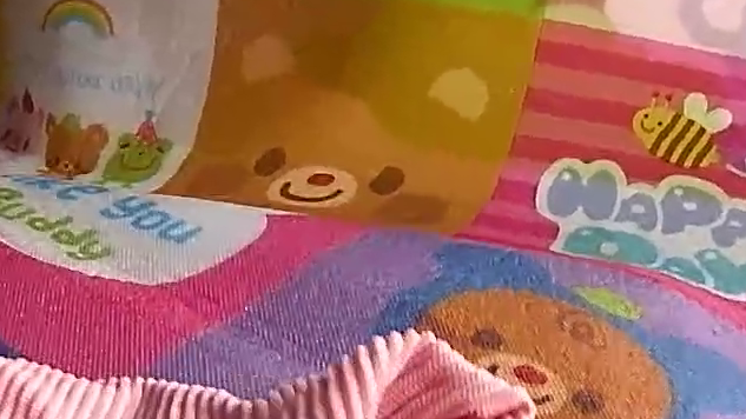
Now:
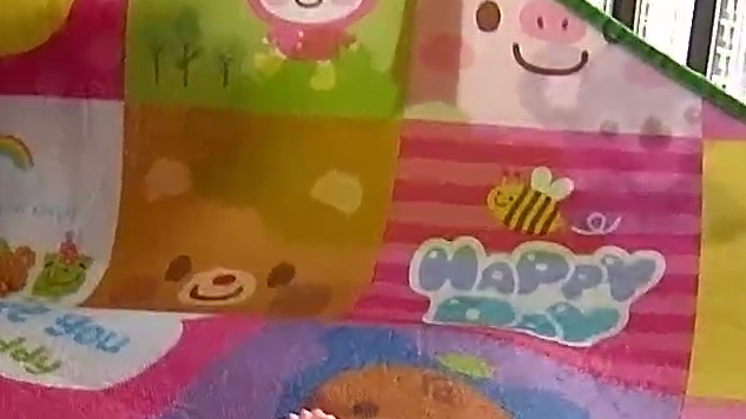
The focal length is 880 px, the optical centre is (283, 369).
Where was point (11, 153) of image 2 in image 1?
[90, 19]
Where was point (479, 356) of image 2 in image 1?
[622, 293]
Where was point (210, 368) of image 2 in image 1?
[295, 274]
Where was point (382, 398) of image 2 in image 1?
[508, 328]
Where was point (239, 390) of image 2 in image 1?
[329, 302]
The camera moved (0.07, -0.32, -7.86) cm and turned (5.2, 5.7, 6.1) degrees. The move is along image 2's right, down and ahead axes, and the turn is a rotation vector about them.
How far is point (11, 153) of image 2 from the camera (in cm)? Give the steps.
Same point in image 1: (90, 19)
Lens distortion: too large to triangulate
Depth by eye ≈ 60.7 cm
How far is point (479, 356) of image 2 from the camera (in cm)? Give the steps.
Same point in image 1: (622, 293)
Lens distortion: too large to triangulate
Depth by eye ≈ 40.5 cm
